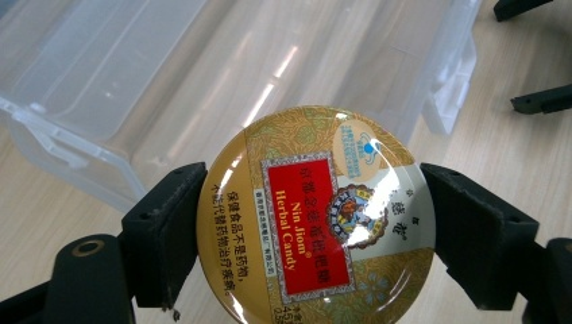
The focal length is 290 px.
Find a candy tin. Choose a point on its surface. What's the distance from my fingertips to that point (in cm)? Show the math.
Where the fingertips would meet: at (311, 181), depth: about 11.4 cm
Candy tin: at (316, 220), depth: about 7.9 cm
Forward = object depth - fingertip depth = 7.9 - 11.4 = -3.5 cm
Right of the fingertips: about -0.1 cm
Down from the fingertips: about 0.8 cm
Distance = sqrt(forward^2 + right^2 + down^2) = sqrt((-3.5)^2 + (-0.1)^2 + 0.8^2) = 3.6 cm
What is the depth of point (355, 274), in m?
0.078
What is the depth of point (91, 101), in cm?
26.1
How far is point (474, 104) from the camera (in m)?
0.257
